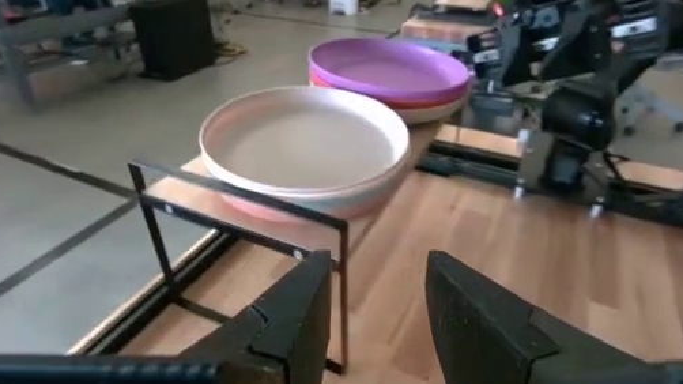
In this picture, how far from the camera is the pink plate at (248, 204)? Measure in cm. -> 34.4 cm.
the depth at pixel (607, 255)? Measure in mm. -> 553 mm.
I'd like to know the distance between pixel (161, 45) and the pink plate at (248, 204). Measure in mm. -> 3504 mm.
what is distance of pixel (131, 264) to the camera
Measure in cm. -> 179.5 cm.
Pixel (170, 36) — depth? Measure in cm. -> 343.0 cm.
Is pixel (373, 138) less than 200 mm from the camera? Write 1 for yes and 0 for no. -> 0
